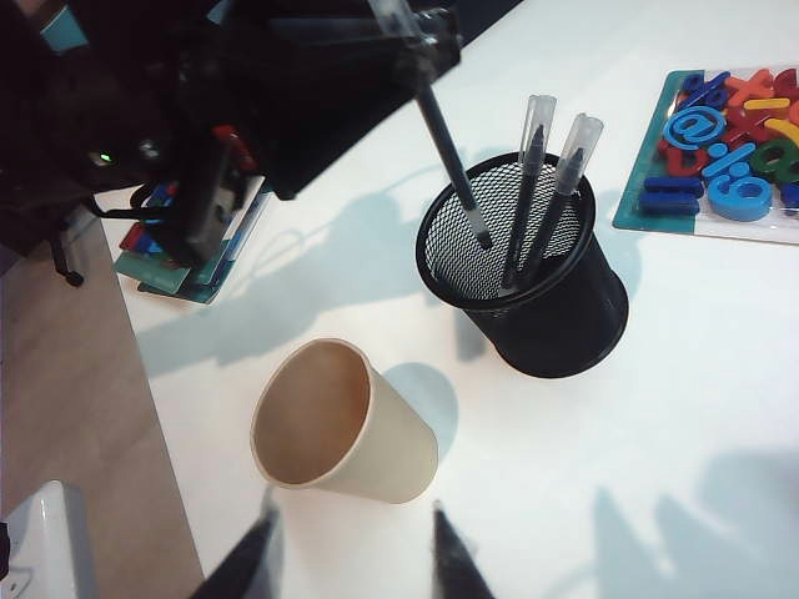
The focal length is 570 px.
Measured sideways from the fingers, the position of the pen container at pixel 556,317 is 7.8 centimetres right.
In the gripper's forward direction, the gap from the tips to the pen container at pixel 556,317 measures 16.9 centimetres.
